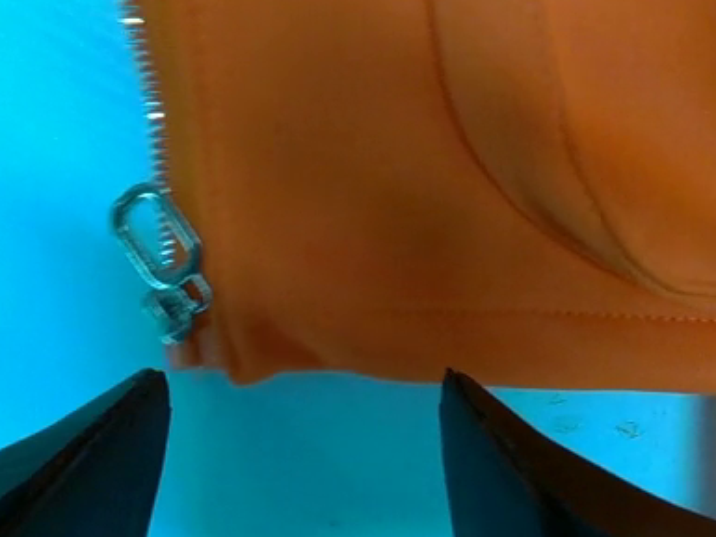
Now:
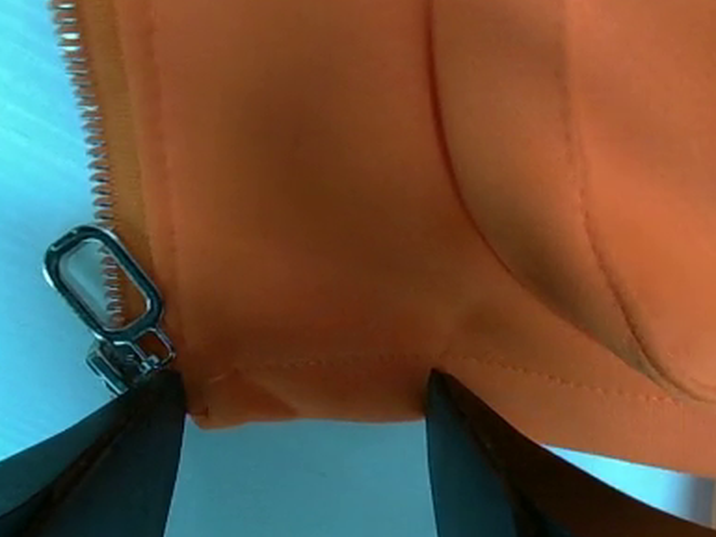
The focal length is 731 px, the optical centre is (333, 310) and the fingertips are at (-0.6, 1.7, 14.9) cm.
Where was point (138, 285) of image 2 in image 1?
[182, 238]
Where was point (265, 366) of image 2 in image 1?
[297, 311]
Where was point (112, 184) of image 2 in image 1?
[166, 151]
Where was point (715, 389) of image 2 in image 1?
[688, 282]
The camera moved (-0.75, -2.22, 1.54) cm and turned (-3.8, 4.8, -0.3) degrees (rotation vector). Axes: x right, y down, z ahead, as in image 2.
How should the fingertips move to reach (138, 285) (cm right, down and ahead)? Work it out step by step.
Match in image 1: (182, 238)
Lens distortion: small
Without the rotation = (182, 238) rotated by (3.8, -4.8, 0.3) degrees = (116, 186)
Shift in y = 186 - 285 = -99 px
Pixels from centre = 186 - 310 = -124 px
Depth = (focal length * move down - pixels from centre * move ahead) / shift = (731 * (-2.22) - (-124) * 1.54) / (-99) = (-1622.82 - (-190.96)) / (-99) = -1431.86 / (-99) = 14.5 cm
Right of the camera = (x - centre x) * depth / focal length = (138 - 333) * 14.5 / 731 = -3.9 cm
Down from the camera = (y - centre y) * depth / focal length = (285 - 310) * 14.5 / 731 = -0.5 cm
Offset = (right, down, depth) - fingertips = (-3.9, -0.5, 14.5) - (-0.6, 1.7, 14.9) = (-3.3, -2.2, -0.4) cm
Between the fingers? maybe
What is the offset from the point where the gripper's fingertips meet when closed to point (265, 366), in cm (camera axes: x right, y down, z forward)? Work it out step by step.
Match in image 1: (297, 311)
Lens distortion: small
Without the rotation = (297, 311) rotated by (3.8, -4.8, 0.3) degrees = (235, 262)
Shift in y = 262 - 366 = -104 px
Pixels from centre = 262 - 310 = -48 px
Depth = (focal length * move down - pixels from centre * move ahead) / shift = (731 * (-2.22) - (-48) * 1.54) / (-104) = (-1622.82 - (-73.92)) / (-104) = -1548.9 / (-104) = 14.9 cm
Right of the camera = (x - centre x) * depth / focal length = (265 - 333) * 14.9 / 731 = -1.4 cm
Down from the camera = (y - centre y) * depth / focal length = (366 - 310) * 14.9 / 731 = 1.1 cm
Offset = (right, down, depth) - fingertips = (-1.4, 1.1, 14.9) - (-0.6, 1.7, 14.9) = (-0.8, -0.6, 0.0) cm
Between the fingers? yes
